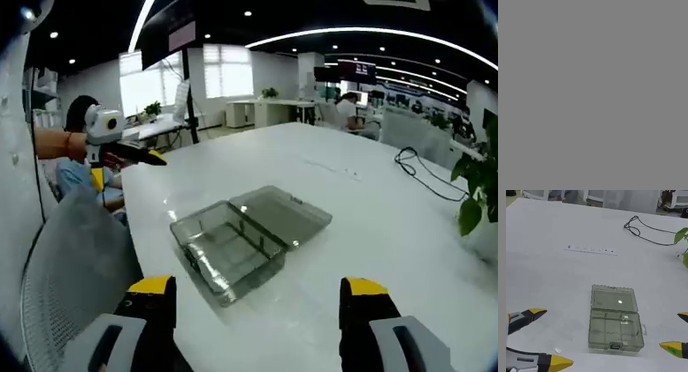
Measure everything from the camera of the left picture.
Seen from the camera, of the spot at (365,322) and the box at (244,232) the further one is the box at (244,232).
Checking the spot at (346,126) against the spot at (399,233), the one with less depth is the spot at (399,233).
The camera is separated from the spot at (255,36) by 421.7 cm.
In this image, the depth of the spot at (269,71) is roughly 550.8 cm.
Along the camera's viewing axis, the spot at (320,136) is 95.1 cm out.
